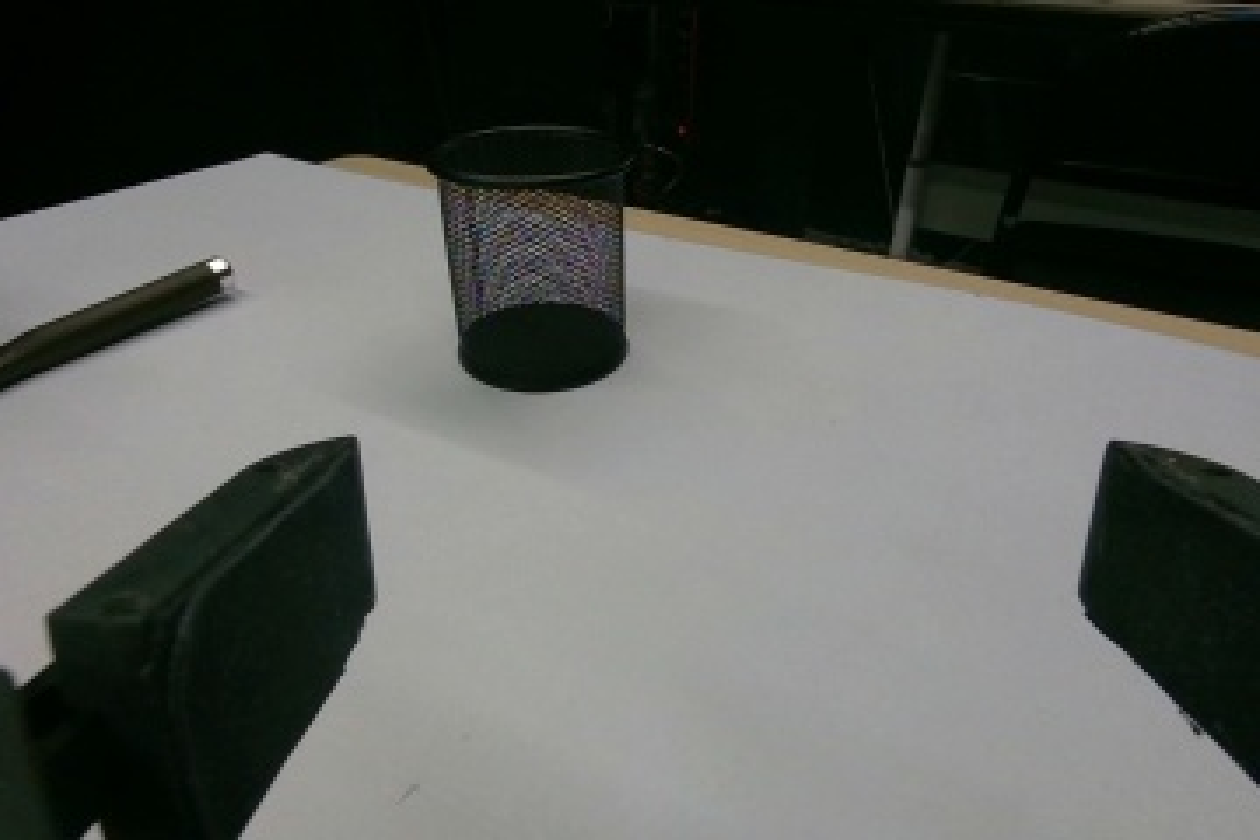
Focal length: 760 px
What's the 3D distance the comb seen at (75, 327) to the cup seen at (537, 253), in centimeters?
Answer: Roughly 23.4 cm.
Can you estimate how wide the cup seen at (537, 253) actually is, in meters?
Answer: Roughly 0.074 m.
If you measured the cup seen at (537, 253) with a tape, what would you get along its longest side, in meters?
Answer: Roughly 0.126 m.
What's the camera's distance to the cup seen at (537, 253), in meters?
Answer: Roughly 0.312 m.
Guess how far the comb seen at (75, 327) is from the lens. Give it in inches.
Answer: Roughly 14.2 in.
